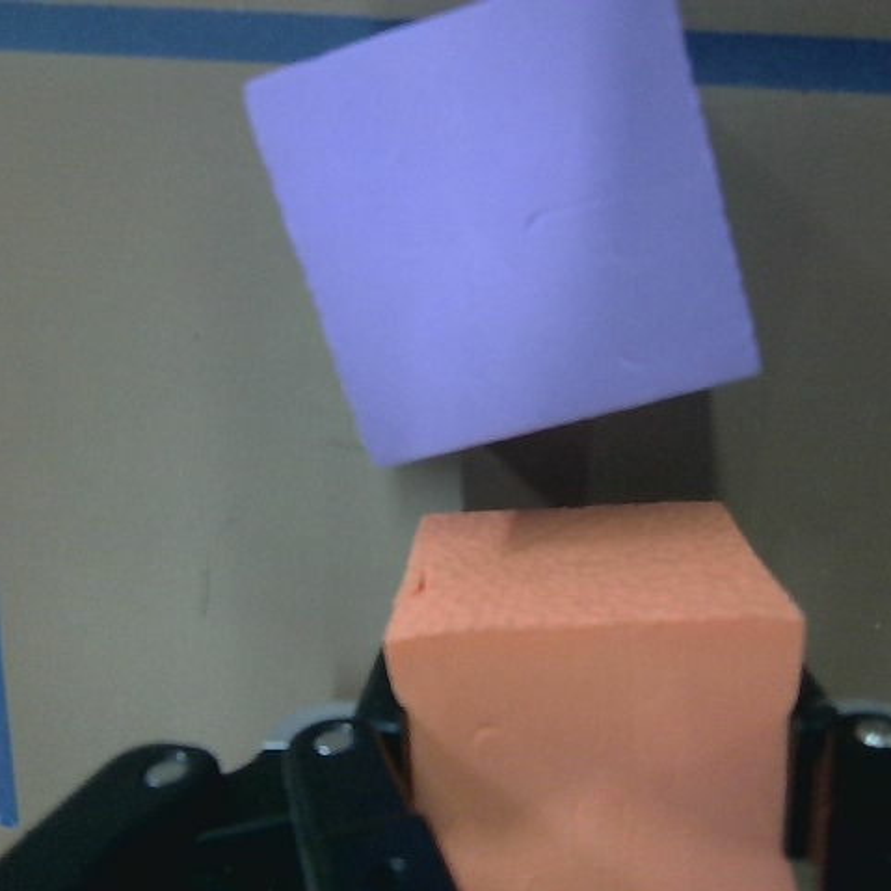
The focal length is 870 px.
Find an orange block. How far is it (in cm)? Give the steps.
Pixel: (598, 661)
Endpoints: (400, 698), (793, 698)
Apparent size = 793 - 400 = 393 px
Real size: about 5.4 cm
Distance = focal length * real size / apparent size = 870 * 5.4 / 393 = 12.0 cm
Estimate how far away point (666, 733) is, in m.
0.119
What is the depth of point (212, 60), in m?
0.178
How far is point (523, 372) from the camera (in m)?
0.127
